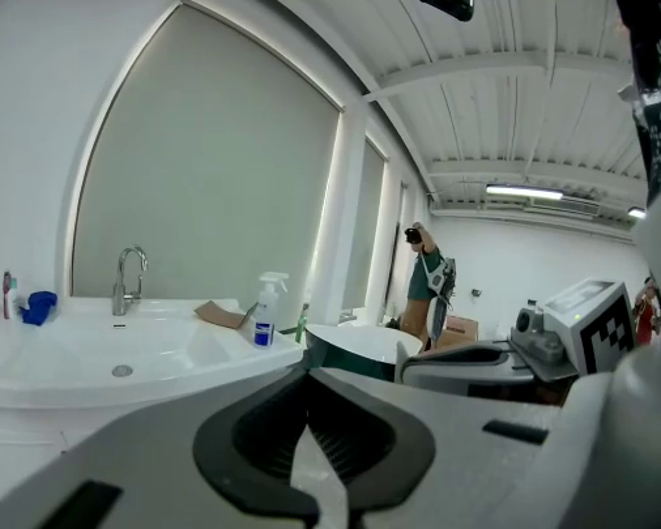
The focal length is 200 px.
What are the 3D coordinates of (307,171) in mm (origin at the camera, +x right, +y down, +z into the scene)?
(-173, -754, 1507)

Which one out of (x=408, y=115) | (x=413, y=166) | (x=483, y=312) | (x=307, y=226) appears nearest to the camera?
(x=307, y=226)

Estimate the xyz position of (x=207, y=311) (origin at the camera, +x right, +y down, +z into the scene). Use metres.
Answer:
(-0.510, 0.194, 0.705)

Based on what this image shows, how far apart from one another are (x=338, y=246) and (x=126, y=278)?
143.8cm

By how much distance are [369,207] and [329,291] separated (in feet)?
4.304

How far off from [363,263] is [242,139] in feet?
6.109

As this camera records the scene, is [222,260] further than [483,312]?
No

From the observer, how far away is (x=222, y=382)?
37.7 centimetres

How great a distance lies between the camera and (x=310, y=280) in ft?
5.567

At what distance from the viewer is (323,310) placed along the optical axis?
1621 mm

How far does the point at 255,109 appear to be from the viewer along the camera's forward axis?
1.042 meters

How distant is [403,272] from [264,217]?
2.661m

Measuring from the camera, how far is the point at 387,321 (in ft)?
9.318

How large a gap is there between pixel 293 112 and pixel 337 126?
60.3 cm

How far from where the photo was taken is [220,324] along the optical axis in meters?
0.668

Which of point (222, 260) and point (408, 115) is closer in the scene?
point (222, 260)

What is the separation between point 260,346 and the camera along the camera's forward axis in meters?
0.565

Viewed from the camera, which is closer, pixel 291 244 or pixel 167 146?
pixel 167 146

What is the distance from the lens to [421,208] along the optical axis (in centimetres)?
366.7

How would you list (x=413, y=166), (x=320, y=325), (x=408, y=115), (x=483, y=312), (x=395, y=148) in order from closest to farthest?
(x=320, y=325), (x=408, y=115), (x=395, y=148), (x=413, y=166), (x=483, y=312)

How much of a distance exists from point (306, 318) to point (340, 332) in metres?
0.445

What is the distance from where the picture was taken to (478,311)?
11.685 ft

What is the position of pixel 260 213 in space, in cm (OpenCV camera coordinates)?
(-44.9, -33.7, 120.8)
